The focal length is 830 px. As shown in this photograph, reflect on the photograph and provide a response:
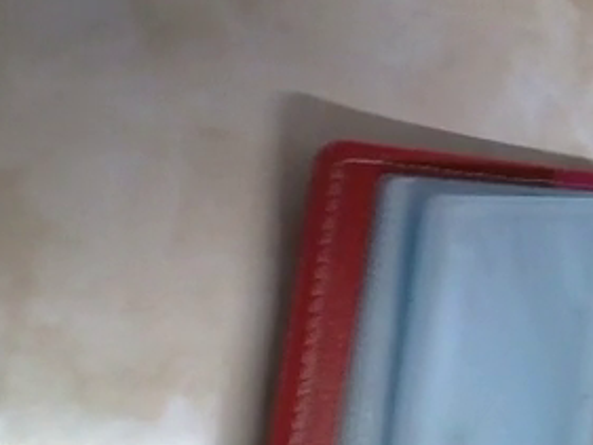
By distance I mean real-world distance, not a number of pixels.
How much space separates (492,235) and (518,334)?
0.072 ft

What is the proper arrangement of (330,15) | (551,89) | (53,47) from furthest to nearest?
(551,89) → (330,15) → (53,47)

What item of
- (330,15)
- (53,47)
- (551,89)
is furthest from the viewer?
(551,89)

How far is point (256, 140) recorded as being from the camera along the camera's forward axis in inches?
5.76

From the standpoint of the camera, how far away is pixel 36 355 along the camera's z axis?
0.137 m

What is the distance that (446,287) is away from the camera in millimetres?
162

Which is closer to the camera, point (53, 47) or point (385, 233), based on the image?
point (53, 47)

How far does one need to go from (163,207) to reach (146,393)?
0.108 feet

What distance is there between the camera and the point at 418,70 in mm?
159

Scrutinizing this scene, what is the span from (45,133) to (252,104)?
0.036 m

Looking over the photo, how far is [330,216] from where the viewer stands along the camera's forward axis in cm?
15.3

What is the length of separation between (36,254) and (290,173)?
46 millimetres

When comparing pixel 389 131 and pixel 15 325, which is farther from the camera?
pixel 389 131

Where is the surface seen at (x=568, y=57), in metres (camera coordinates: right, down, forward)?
(0.057, -0.035, 0.175)

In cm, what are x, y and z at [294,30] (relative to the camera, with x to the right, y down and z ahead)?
(0.0, -3.4, 14.5)

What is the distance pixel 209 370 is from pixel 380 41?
2.67 inches

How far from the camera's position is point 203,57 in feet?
0.455

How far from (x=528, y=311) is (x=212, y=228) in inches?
2.70

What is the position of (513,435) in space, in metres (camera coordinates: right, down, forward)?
(0.044, 0.043, 0.176)

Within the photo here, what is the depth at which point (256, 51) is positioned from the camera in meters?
0.143

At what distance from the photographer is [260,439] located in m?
0.160

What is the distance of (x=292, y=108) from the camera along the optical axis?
0.148 meters
